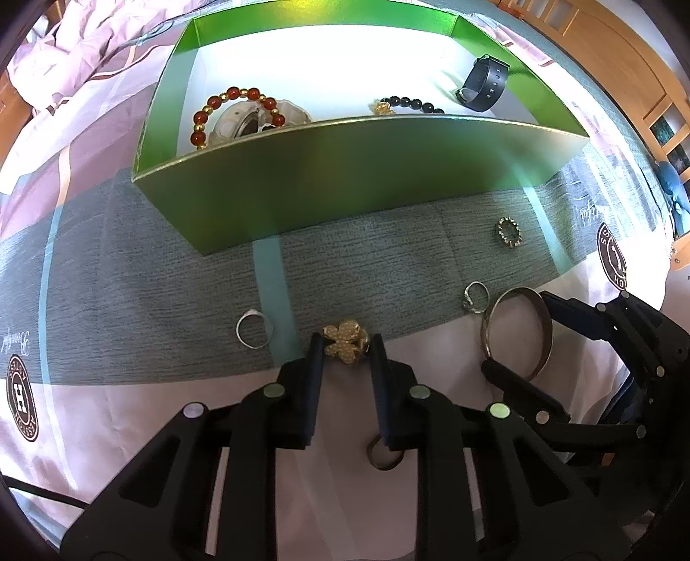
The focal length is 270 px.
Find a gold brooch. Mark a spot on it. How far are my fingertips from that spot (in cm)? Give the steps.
Where the fingertips would meet: at (344, 344), depth ≈ 13.1 cm
Gold brooch: at (350, 338), depth ≈ 12.1 cm
Ahead = object depth − fingertip depth = 12.1 − 13.1 = -1.0 cm
Right of the fingertips ≈ 0.3 cm
Down from the fingertips ≈ -0.5 cm
Straight-line distance = √(ahead² + right² + down²) = √((-1.0)² + 0.3² + (-0.5)²) = 1.2 cm
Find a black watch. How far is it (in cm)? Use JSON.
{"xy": [482, 88], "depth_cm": 15.4}
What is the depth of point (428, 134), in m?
0.092
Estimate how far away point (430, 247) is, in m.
0.147
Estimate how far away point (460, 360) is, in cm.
13.0
